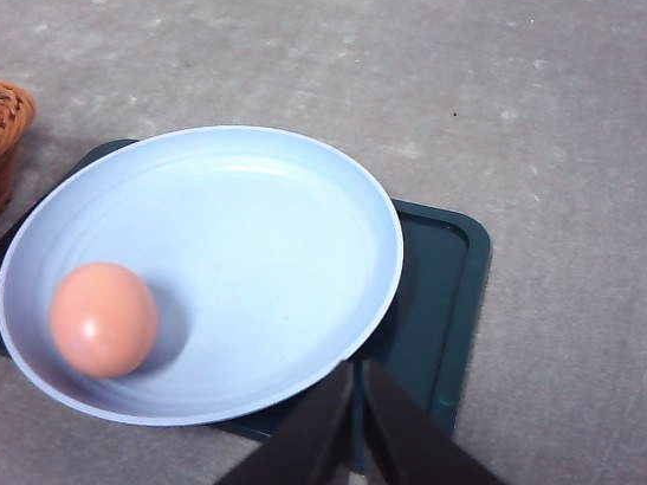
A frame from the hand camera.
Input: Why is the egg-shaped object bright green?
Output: It isn't green; the egg-shaped object is an orange-brown colour.
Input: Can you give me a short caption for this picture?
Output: Egg-shaped object on a pale blue plate
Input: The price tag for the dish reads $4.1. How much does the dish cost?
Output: The dish costs $4.1.
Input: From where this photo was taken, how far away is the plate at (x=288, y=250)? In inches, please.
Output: 12.0
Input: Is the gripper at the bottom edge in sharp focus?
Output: No, the dark gripper at the bottom edge looks blurry.
